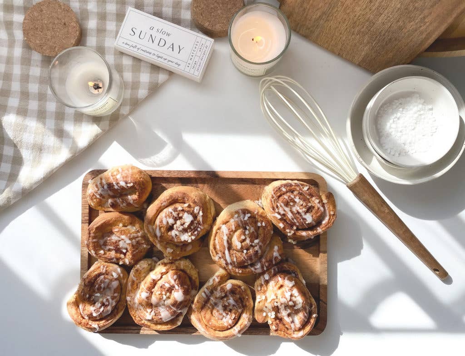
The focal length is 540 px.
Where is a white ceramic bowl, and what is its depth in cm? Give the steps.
Location: (439, 113)
Edges: (363, 121), (459, 117)
Size in pixels = √((459 - 363)² + (121 - 117)²) = 96 px
Physical size ≈ 10.7 cm
Depth = focal length × physical size / size in pixels = 540 × 10.7 / 96 = 60.2 cm
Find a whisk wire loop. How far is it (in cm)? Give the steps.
Location: (310, 121)
Edges: (264, 78), (351, 180)
Size in pixels = √((351 - 264)² + (180 - 78)²) = 134 px
Physical size ≈ 16.1 cm
Depth = focal length × physical size / size in pixels = 540 × 16.1 / 134 = 64.9 cm
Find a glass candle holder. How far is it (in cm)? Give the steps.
Location: (85, 81)
Edges: (53, 60), (119, 105)
Size in pixels = √((119 - 53)² + (105 - 60)²) = 80 px
Physical size ≈ 9.3 cm
Depth = focal length × physical size / size in pixels = 540 × 9.3 / 80 = 62.8 cm
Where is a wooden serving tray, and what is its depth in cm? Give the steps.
Location: (201, 259)
Edges: (82, 221), (326, 249)
Size in pixels = √((326 - 82)² + (249 - 221)²) = 246 px
Physical size ≈ 29.1 cm
Depth = focal length × physical size / size in pixels = 540 × 29.1 / 246 = 63.9 cm
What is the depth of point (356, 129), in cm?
63.3
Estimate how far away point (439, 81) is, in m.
0.610
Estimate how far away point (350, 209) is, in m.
0.651
